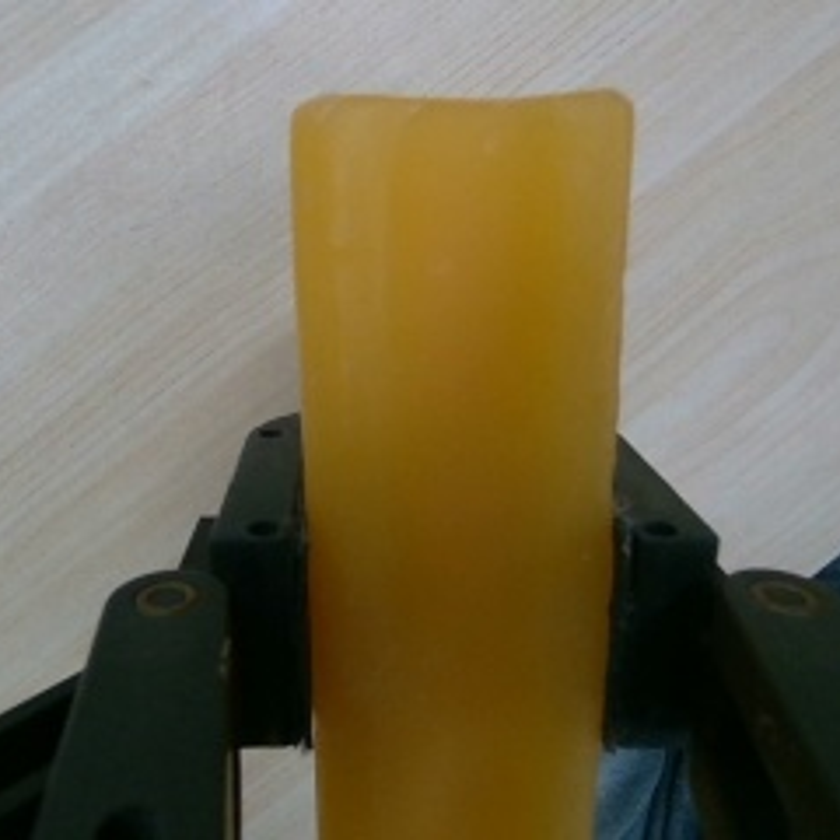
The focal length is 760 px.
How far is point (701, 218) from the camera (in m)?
0.19
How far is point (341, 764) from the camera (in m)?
0.08
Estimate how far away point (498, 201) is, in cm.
6.8
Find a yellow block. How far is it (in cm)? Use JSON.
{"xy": [463, 197], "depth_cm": 6.8}
